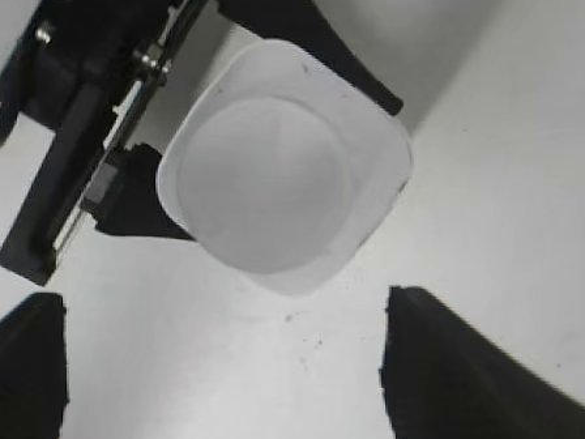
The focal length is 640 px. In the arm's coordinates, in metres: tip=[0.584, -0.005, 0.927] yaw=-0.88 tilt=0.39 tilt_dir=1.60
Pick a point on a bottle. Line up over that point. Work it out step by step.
Bottle: at (379, 183)
Spot straight below the gripper: (264, 288)
Offset right in the picture ≈ 0.024 m
Offset up in the picture ≈ 0.021 m
Picture right, in the arm's axes = (cos(yaw), sin(yaw)) = (cos(-0.88), sin(-0.88)) = (0.637, -0.771)
Picture up, in the arm's axes = (-sin(yaw), cos(yaw)) = (0.771, 0.637)
Move = offset right × picture right + offset up × picture up = 0.024 × (0.637, -0.771) + 0.021 × (0.771, 0.637) = (0.031, -0.005) m
New position = tip + move = (0.584, -0.005) + (0.031, -0.005) = (0.615, -0.010) m
Length of the move = √(0.031² + (-0.005)²) = 0.031 m
Lined up before the move (within 0.02 m)? 0.031 ≥ 0.02, so no
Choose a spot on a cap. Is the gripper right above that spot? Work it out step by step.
Cap: at (269, 169)
Spot straight below the gripper: (264, 288)
Offset right in the picture ≈ 0.001 m
Offset up in the picture ≈ 0.028 m
Picture right, in the arm's axes = (cos(yaw), sin(yaw)) = (cos(-0.88), sin(-0.88)) = (0.637, -0.771)
Picture up, in the arm's axes = (-sin(yaw), cos(yaw)) = (0.771, 0.637)
Move = offset right × picture right + offset up × picture up = 0.001 × (0.637, -0.771) + 0.028 × (0.771, 0.637) = (0.022, 0.017) m
New position = tip + move = (0.584, -0.005) + (0.022, 0.017) = (0.606, 0.012) m
Length of the move = √(0.022² + 0.017²) = 0.028 m
Lined up (within 0.02 m)? 0.028 ≥ 0.02, so no
